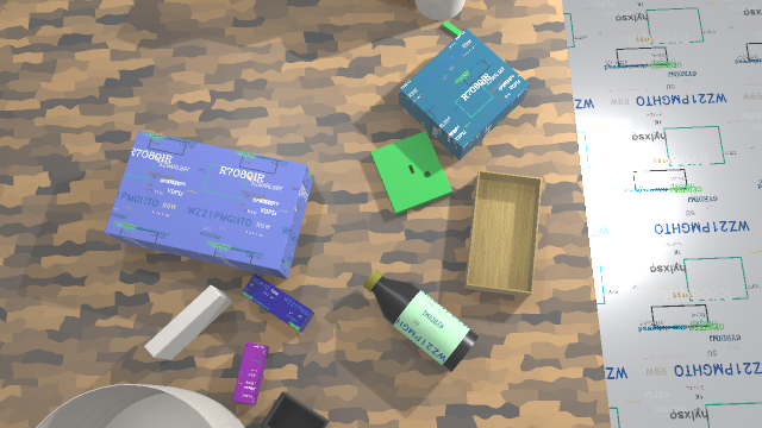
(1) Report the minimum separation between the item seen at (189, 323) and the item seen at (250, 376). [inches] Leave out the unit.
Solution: 2.4
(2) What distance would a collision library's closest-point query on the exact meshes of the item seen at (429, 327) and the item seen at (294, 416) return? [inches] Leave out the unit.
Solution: 5.9
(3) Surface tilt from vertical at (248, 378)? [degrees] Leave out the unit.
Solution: 90
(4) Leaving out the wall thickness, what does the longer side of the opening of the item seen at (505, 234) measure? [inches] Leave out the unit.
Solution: 6.3
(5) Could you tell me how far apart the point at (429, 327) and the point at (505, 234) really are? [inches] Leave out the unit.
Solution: 7.4
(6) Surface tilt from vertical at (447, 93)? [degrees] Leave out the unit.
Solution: 90
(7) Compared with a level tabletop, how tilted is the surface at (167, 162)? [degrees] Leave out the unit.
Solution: 0
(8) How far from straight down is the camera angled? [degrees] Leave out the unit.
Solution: 15
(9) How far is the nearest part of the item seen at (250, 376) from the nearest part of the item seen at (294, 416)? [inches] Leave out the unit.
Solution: 1.0
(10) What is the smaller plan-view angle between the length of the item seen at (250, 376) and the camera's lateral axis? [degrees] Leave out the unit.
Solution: 79
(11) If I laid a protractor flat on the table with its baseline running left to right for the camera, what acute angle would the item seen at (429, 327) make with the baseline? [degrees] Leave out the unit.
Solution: 39
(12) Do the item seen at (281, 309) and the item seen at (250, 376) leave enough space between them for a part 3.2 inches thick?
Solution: No.
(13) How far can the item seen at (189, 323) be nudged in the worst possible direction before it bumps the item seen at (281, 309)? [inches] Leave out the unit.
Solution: 0.8
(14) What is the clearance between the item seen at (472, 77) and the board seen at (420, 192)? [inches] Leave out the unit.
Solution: 0.2
